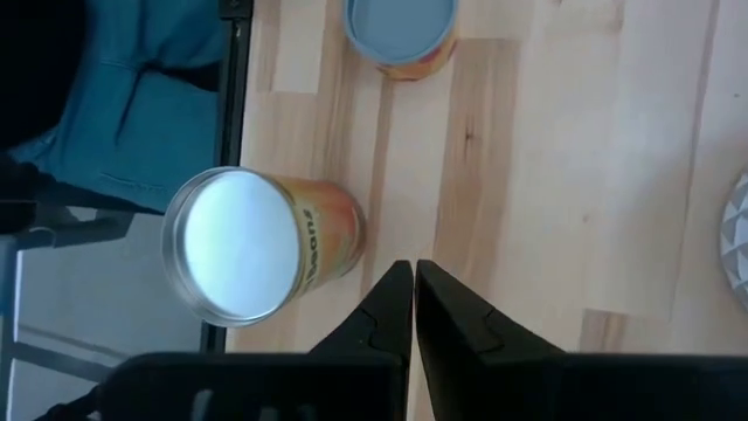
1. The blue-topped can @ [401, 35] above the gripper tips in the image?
yes
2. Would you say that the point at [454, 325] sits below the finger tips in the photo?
yes
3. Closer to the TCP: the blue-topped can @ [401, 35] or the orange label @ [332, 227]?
the orange label
